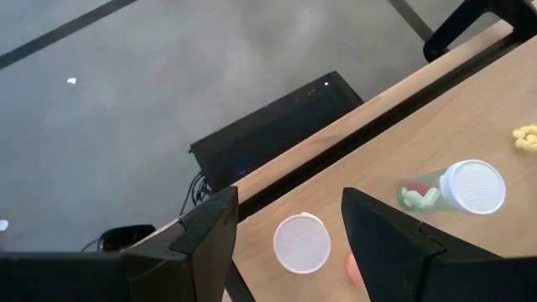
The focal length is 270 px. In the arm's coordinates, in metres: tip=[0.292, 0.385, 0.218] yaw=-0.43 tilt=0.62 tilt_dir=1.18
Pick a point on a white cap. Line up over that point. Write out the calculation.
White cap: at (300, 235)
Where the gripper would land: (288, 212)
Error right in the image ≈ 0.008 m
Error up in the image ≈ -0.015 m
Image right, in the arm's axes = (cos(yaw), sin(yaw)) = (cos(-0.43), sin(-0.43)) = (0.909, -0.417)
Image up, in the arm's axes = (-sin(yaw), cos(yaw)) = (0.417, 0.909)
Move = error right · image right + error up · image up = 0.008 · (0.909, -0.417) + (-0.015) · (0.417, 0.909) = (0.001, -0.017) m
Goal = tip + move = (0.292, 0.385) + (0.001, -0.017) = (0.293, 0.368) m
Length of the move = √(0.001² + (-0.017)²) = 0.017 m
Lined up already (within 0.02 m)? 0.017 < 0.02, so yes
